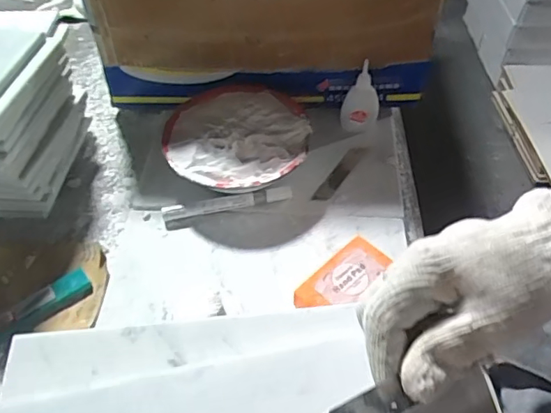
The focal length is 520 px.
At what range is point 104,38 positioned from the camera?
0.618 meters

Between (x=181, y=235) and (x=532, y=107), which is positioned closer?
(x=181, y=235)

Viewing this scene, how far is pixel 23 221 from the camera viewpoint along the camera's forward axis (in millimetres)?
595

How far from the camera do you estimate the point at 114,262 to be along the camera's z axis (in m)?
0.550

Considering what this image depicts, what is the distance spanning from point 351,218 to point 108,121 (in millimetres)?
363

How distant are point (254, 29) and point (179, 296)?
303mm

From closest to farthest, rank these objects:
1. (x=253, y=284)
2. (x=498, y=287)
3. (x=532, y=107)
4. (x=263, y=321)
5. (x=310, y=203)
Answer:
1. (x=498, y=287)
2. (x=263, y=321)
3. (x=253, y=284)
4. (x=310, y=203)
5. (x=532, y=107)

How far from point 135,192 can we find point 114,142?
0.106 m

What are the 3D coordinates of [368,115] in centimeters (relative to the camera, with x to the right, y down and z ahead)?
(11.3, -11.1, 63.9)

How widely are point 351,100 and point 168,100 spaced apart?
0.242 meters

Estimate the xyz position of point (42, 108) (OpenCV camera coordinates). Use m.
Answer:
(-0.252, -0.106, 0.558)

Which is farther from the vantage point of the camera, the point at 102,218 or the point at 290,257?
the point at 102,218

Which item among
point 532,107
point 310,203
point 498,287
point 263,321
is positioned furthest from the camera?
point 532,107

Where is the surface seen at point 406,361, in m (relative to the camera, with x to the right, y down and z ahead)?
(0.067, 0.079, 0.270)

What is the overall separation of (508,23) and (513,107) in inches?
13.63

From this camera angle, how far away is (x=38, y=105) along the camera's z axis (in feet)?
1.808

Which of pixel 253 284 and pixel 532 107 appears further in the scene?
pixel 532 107

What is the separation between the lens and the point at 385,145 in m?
0.646

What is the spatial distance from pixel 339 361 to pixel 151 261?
279 millimetres

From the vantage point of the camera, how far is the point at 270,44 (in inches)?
23.22

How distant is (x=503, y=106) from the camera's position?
1615 millimetres

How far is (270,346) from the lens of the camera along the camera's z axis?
0.341 metres

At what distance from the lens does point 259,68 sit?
629 mm
